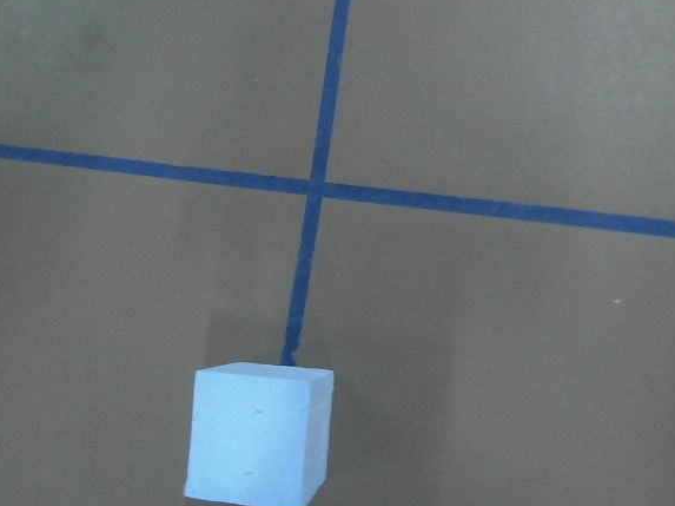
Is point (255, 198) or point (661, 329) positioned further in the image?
point (255, 198)

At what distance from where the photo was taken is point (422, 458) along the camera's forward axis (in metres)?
0.307

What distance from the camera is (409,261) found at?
0.323m

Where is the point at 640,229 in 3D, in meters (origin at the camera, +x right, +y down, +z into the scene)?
(0.170, -0.013, 0.300)

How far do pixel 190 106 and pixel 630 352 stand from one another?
0.308 meters

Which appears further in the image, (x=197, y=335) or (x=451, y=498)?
(x=197, y=335)

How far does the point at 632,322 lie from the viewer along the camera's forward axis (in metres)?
0.295

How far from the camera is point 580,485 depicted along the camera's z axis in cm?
28.9

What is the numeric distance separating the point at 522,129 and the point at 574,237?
7.1cm

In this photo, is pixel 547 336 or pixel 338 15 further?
pixel 338 15

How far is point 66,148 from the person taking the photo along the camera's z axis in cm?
37.8

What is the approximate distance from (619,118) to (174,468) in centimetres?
33.6

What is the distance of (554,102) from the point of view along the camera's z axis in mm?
318

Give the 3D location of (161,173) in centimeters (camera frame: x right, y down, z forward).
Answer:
(-11.5, -5.2, 36.0)

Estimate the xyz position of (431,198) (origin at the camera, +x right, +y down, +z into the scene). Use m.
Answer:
(0.057, -0.033, 0.324)

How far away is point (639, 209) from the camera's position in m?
0.301

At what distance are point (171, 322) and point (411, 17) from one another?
0.246 meters

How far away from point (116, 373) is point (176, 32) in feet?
0.760

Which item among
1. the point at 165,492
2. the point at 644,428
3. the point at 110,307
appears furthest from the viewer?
the point at 110,307

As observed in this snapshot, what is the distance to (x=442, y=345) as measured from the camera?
12.31 inches

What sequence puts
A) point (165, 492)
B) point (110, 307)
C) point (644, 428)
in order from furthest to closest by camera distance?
point (110, 307) → point (165, 492) → point (644, 428)

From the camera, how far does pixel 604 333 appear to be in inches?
11.67

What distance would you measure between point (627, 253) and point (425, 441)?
155mm
